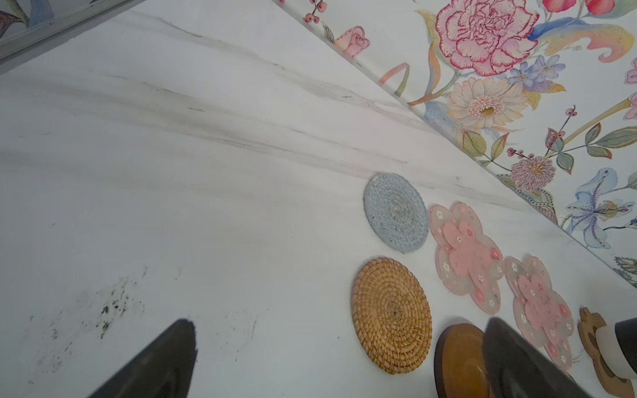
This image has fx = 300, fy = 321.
Could you check which is nearer to the camera, the spot at (x=175, y=384) or the spot at (x=494, y=55)? the spot at (x=175, y=384)
What depth does the camera see the brown paw coaster at (x=590, y=326) at? [inches] ~19.7 inches
Which is nearest the camera out of the spot at (x=561, y=341) and the spot at (x=447, y=368)? the spot at (x=447, y=368)
Find the real distance, not the image one, between the brown paw coaster at (x=590, y=326) and the spot at (x=83, y=117). [inches] ~29.8 inches
So how far away from us is the spot at (x=17, y=69) in this picture? [inches] ~10.2 inches
How much distance separates the camera from the spot at (x=82, y=247)? [inches] ~9.2 inches
What's the distance to the spot at (x=83, y=117) from the camera position? [inches] ~10.5 inches
Estimate the real-world distance between the spot at (x=17, y=69) and the spot at (x=82, y=247). [inches] ~6.2 inches
